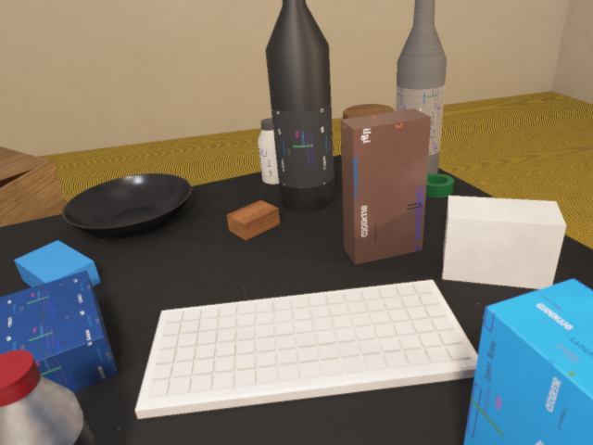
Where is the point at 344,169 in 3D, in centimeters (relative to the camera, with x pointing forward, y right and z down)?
(53.9, 5.6, -6.3)

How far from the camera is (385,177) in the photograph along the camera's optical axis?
1.715 ft

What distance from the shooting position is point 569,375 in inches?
7.96

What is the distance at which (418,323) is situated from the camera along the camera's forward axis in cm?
44.5

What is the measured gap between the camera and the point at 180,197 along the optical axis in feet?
2.41

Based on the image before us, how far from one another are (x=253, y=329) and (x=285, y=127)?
30.9 cm

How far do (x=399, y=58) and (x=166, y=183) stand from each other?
0.43 meters

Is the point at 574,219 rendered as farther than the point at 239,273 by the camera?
Yes

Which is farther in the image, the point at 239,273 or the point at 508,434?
the point at 239,273

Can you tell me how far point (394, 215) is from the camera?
0.55m

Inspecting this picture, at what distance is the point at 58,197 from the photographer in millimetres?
1381

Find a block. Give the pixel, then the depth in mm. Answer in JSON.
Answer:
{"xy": [54, 264], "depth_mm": 562}

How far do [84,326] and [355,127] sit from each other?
13.10 inches

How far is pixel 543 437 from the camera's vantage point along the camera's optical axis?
0.743 ft

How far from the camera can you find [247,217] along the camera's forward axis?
646 mm

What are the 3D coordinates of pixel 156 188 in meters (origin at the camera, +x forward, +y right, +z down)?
(0.773, -0.237, -0.057)

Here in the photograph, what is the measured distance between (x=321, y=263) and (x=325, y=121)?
209 millimetres

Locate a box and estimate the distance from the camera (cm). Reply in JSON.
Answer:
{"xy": [384, 184], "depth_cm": 52.6}
